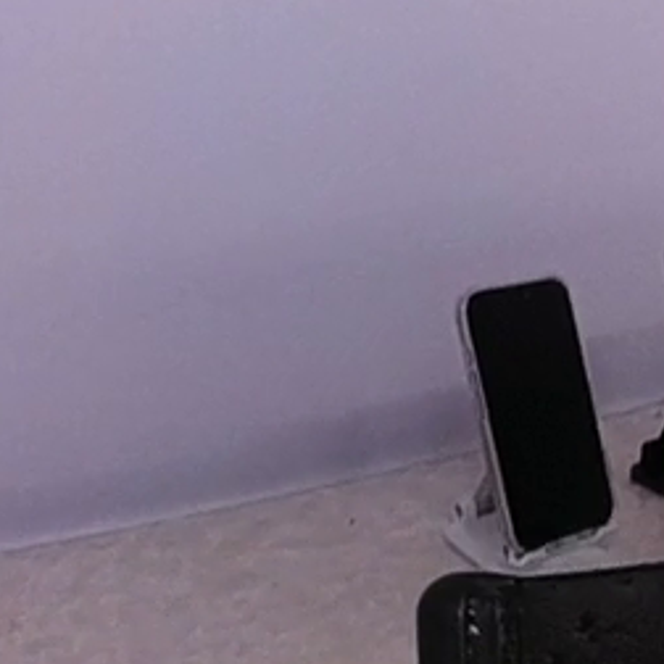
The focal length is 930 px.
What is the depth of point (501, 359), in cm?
50.6
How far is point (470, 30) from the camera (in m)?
0.678
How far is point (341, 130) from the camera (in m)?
0.646
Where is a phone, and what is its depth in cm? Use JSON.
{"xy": [517, 328], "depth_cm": 51.4}
